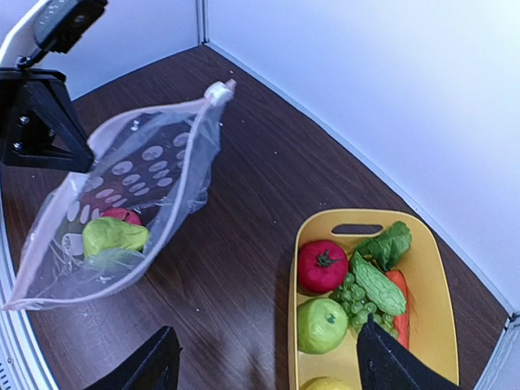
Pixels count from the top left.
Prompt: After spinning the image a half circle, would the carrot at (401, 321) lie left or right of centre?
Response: Left

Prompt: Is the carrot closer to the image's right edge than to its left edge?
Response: Yes

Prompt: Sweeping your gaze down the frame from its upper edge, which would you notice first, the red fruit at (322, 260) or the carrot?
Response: The red fruit

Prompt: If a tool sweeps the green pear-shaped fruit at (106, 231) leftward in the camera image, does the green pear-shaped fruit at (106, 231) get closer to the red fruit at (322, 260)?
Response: No

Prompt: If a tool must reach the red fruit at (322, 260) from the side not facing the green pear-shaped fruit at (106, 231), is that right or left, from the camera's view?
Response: Right

